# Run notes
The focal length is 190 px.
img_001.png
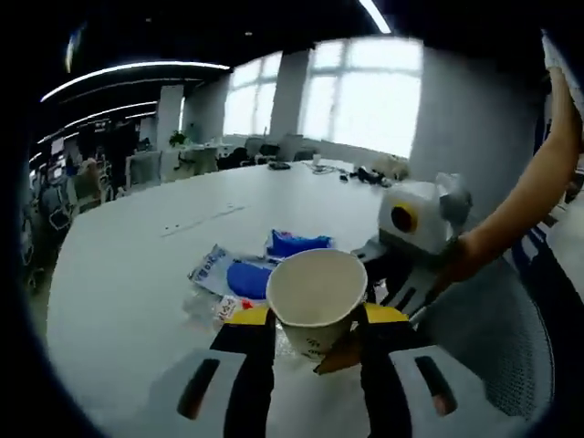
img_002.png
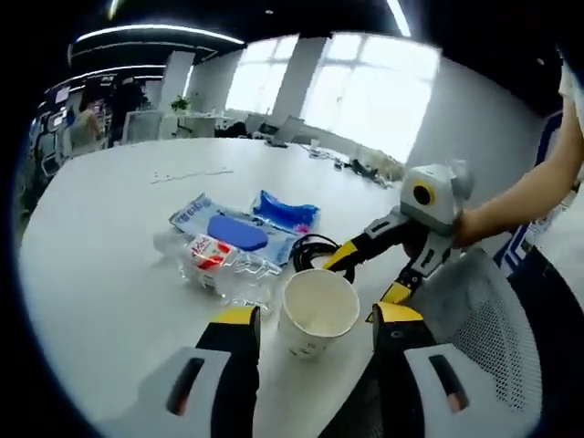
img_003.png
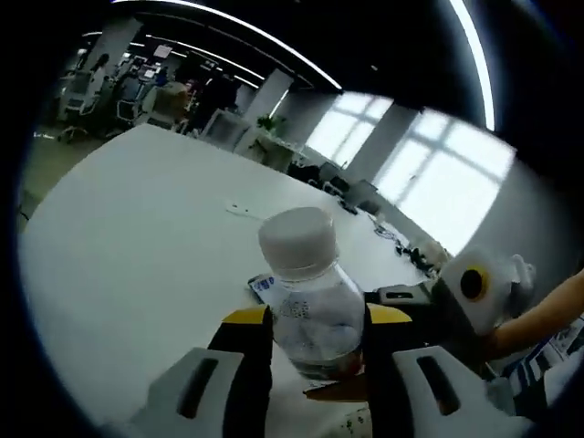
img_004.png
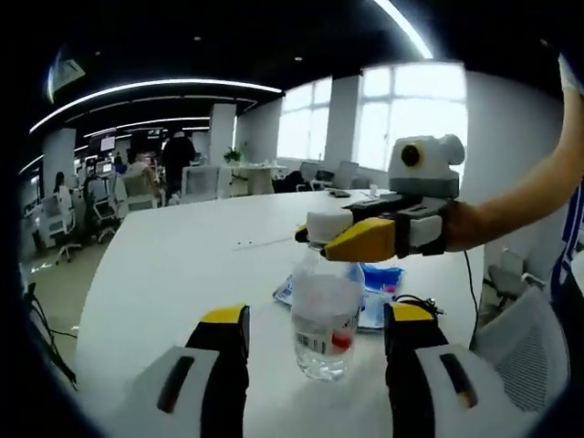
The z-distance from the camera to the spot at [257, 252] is fifty-one centimetres.
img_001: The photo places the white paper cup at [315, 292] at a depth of fifteen centimetres.
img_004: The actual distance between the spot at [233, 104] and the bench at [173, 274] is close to five hundred ninety-seven centimetres.
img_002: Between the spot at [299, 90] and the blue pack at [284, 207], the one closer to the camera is the blue pack at [284, 207].
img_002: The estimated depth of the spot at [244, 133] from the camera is two hundred forty-one centimetres.
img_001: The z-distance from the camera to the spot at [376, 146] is two hundred twenty-two centimetres.
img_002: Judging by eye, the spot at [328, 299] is eighteen centimetres from the camera.
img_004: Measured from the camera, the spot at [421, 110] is one hundred ninety-two centimetres away.
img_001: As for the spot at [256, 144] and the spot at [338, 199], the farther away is the spot at [256, 144].
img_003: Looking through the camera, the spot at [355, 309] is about nine centimetres away.
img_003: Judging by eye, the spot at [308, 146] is four hundred thirty-nine centimetres from the camera.
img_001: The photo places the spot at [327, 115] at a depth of two hundred forty-five centimetres.
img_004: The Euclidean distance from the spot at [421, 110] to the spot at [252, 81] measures three hundred sixty-three centimetres.
